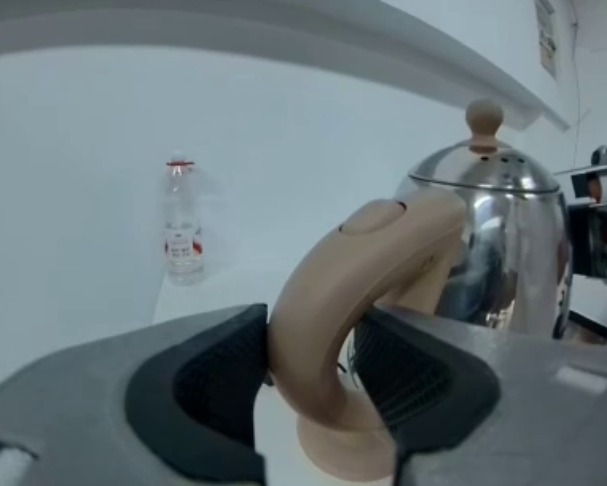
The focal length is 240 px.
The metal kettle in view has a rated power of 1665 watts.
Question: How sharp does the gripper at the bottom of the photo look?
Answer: Somewhat soft and blurry.

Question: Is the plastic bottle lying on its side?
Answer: No, it's upright.

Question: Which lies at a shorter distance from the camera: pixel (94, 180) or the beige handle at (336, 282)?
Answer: the beige handle at (336, 282)

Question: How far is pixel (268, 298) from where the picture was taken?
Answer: 0.545m

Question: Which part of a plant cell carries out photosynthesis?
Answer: The chloroplast.

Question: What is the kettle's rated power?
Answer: The kettle is rated at 1665 watts.

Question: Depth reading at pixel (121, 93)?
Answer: 0.409m

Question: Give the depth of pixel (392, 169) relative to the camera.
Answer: 0.743m

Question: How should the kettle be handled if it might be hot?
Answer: Hold it only by its handle, keep it level and avoid touching the metal body.

